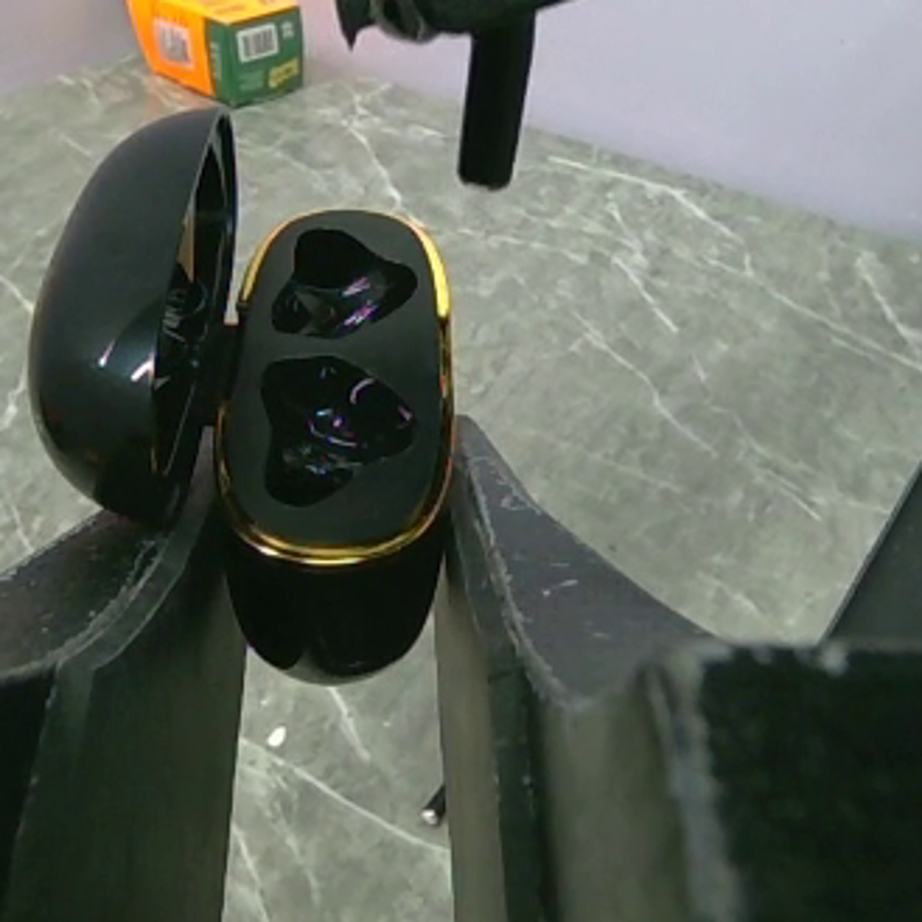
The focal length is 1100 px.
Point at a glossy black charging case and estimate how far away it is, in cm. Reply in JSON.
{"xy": [323, 393], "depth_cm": 11.5}
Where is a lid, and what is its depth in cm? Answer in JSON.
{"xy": [130, 312], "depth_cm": 9.4}
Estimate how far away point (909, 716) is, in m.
0.032
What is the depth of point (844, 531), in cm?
46.7
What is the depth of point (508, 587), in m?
0.089
